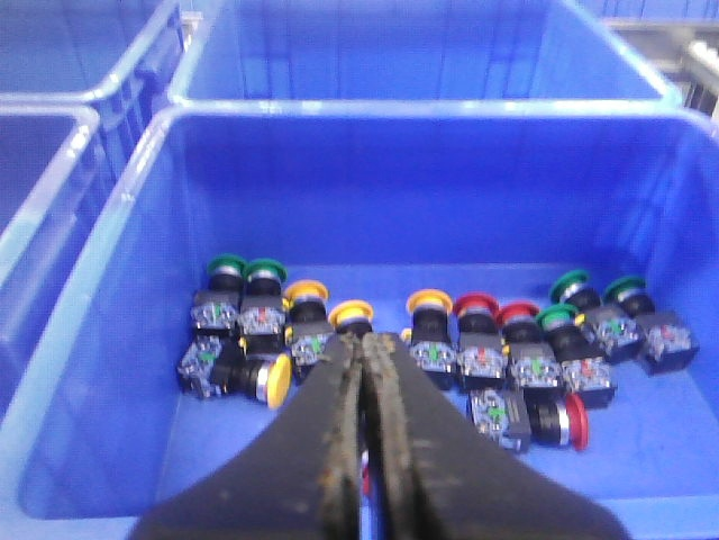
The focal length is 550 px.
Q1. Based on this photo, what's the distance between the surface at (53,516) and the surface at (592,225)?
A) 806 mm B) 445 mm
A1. B)

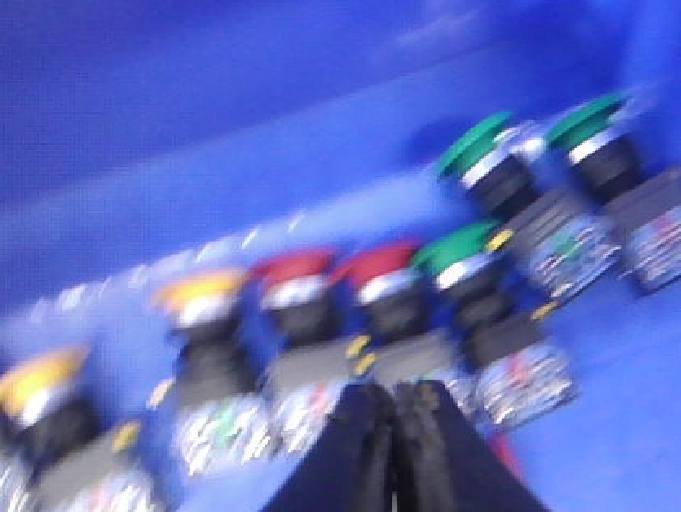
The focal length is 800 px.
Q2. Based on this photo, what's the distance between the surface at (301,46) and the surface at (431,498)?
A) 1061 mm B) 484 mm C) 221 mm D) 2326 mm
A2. C)

